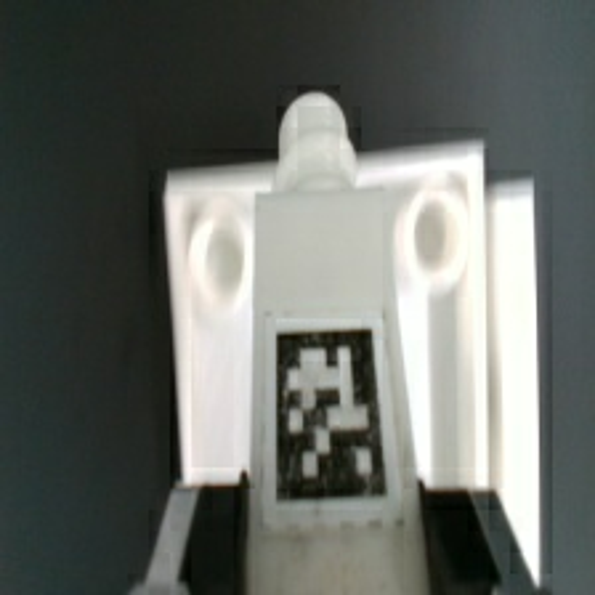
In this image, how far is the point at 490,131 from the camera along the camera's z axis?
0.834 feet

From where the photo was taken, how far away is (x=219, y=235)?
0.25 meters

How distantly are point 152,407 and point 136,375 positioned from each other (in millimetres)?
14

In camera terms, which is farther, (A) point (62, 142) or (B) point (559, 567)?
(B) point (559, 567)

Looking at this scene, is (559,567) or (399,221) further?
(559,567)

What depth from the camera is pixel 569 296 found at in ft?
0.87

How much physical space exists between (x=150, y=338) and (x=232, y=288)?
5.2 cm

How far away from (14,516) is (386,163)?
255 mm

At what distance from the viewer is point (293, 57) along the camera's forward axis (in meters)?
0.24

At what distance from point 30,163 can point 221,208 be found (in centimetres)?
10.8

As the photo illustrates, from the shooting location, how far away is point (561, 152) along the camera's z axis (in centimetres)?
25.9

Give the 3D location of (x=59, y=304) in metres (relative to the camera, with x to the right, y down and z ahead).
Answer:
(-0.141, 0.004, 0.246)

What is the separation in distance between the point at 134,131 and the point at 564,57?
0.844 ft

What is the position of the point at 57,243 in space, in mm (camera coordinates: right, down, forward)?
(-141, -16, 243)

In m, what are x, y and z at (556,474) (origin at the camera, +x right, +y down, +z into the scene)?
(0.166, 0.067, 0.275)

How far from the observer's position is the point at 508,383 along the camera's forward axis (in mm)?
261

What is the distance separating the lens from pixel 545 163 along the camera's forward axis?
25.8cm

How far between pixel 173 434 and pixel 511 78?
23.7 cm

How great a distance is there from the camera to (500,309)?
0.842 feet

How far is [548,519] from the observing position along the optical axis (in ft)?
0.91

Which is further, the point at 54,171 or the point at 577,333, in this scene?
the point at 577,333
